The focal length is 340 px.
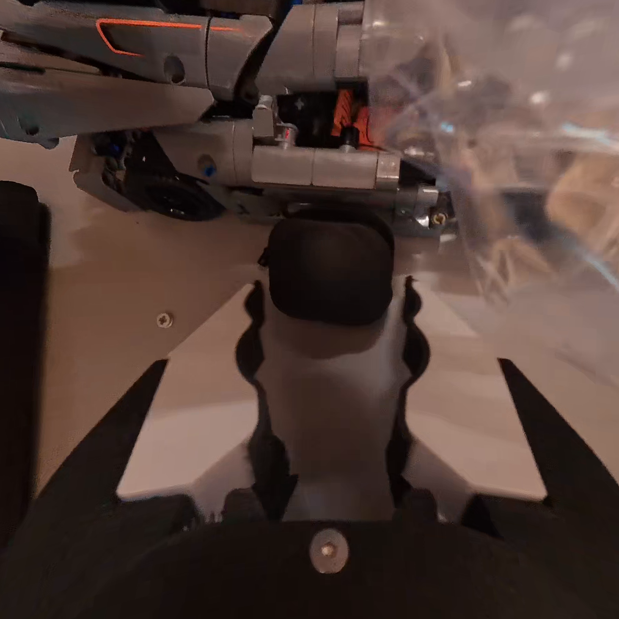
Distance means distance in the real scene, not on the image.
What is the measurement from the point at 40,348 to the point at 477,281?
233 mm

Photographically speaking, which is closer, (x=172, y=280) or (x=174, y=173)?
(x=174, y=173)

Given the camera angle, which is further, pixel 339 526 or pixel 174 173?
pixel 174 173

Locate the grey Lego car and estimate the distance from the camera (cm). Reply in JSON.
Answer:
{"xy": [155, 84], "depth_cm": 12.7}

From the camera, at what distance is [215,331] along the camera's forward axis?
102 millimetres

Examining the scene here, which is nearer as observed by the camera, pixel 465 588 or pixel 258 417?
pixel 465 588

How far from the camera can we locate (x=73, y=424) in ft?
0.612

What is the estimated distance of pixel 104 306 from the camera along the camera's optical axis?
198mm

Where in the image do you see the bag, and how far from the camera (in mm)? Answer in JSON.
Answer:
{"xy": [565, 106], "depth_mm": 105}

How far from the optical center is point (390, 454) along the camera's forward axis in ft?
0.479

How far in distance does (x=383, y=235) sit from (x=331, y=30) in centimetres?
7.1

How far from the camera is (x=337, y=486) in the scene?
0.492 ft

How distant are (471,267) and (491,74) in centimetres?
7.2

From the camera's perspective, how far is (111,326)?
195 millimetres

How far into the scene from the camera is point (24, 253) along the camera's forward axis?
0.663ft

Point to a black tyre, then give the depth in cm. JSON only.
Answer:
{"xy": [329, 269], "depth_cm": 12.9}

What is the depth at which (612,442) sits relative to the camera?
12.8 centimetres

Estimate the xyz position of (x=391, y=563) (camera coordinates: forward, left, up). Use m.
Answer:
(0.047, -0.012, -0.036)

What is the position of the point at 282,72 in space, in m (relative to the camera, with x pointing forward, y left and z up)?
(0.122, 0.009, 0.083)

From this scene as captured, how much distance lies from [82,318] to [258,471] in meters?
0.171
